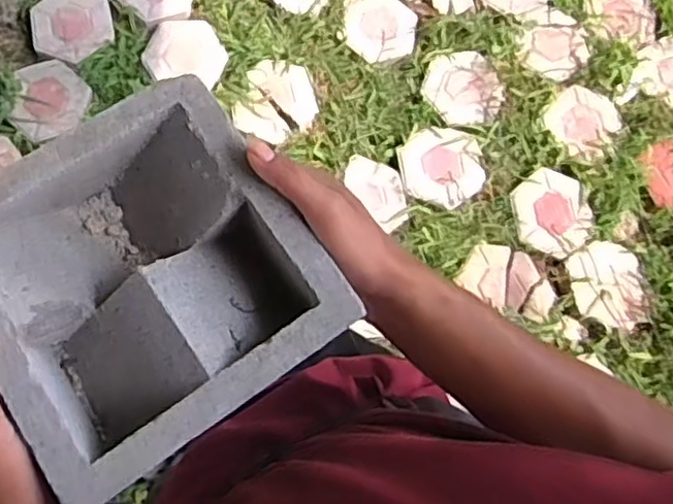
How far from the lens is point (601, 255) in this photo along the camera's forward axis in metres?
1.70

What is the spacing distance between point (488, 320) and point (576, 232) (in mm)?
1343

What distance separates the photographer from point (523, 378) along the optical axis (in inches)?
17.37

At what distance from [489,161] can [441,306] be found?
1286 mm

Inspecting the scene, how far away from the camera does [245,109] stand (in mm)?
1576

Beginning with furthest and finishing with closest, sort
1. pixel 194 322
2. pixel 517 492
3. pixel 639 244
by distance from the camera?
pixel 639 244
pixel 194 322
pixel 517 492

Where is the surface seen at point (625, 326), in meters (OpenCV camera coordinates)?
(0.650, 0.157, 1.660)

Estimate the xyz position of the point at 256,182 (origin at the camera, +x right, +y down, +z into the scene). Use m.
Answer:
(-0.051, -0.044, 0.407)

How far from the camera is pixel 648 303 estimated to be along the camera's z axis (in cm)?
168.2

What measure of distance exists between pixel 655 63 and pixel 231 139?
5.518 ft

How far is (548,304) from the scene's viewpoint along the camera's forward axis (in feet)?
5.44

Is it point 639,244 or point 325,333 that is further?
point 639,244

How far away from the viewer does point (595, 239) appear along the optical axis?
170.7cm

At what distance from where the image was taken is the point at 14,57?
4.985ft

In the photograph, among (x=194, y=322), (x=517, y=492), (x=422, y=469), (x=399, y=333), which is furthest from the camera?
(x=399, y=333)

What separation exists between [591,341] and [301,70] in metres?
0.94

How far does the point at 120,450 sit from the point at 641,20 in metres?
1.85

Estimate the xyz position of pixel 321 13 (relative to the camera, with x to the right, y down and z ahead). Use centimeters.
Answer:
(-4.1, -62.6, 165.9)

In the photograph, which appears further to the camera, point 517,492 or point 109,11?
point 109,11

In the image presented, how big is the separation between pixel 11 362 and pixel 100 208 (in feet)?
0.40

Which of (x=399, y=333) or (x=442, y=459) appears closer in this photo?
(x=442, y=459)

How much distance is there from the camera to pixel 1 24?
1524 mm

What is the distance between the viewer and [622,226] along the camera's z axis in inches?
67.58
